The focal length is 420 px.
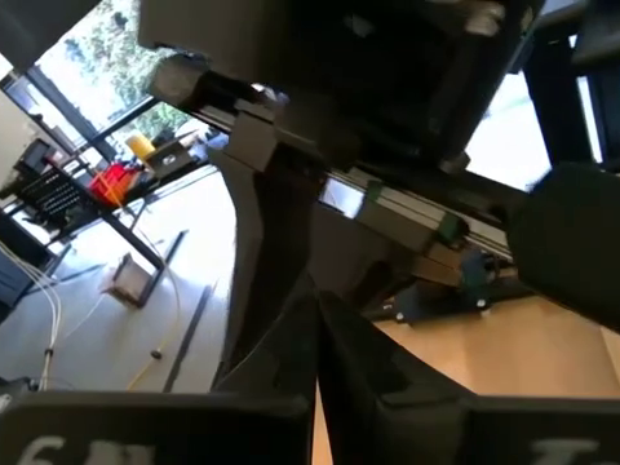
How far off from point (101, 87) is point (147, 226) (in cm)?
122.5

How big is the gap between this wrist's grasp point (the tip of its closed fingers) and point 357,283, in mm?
42

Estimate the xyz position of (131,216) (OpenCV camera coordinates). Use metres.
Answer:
(-1.571, -0.142, 3.531)

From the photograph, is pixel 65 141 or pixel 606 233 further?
pixel 65 141

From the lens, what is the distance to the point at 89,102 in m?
3.41

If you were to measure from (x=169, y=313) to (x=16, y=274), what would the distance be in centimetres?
258.5

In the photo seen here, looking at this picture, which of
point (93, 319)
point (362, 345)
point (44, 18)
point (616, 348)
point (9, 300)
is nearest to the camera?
point (362, 345)

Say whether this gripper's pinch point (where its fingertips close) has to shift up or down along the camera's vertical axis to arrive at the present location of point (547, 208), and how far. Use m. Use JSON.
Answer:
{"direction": "up", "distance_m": 0.025}

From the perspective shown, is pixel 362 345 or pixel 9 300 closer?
pixel 362 345

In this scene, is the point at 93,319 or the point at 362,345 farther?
the point at 93,319

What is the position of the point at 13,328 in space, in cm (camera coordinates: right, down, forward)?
(-299.1, 97.1, 391.9)

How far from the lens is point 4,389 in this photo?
8.814 feet

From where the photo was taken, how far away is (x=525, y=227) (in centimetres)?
9.6

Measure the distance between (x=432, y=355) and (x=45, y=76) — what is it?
3863 mm

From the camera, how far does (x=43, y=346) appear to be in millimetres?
3242

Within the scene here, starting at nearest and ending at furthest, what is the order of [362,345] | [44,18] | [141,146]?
[362,345], [141,146], [44,18]

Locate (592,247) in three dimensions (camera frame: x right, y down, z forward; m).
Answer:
(0.056, 0.003, 0.088)

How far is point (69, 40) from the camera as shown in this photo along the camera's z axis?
3104mm

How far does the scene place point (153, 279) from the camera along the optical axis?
3.13m

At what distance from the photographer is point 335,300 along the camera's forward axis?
0.10 meters

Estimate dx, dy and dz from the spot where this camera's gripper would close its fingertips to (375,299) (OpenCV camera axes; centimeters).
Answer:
(2.3, 0.4, 4.3)

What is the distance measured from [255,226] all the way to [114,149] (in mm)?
3768

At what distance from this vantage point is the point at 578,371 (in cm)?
45.6

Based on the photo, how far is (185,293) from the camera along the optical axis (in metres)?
2.72

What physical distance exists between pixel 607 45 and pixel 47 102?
3818 millimetres

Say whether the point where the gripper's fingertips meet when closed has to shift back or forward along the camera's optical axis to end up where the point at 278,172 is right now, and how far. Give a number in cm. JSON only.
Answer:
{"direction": "forward", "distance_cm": 3.2}

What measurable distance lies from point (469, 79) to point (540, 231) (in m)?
0.05
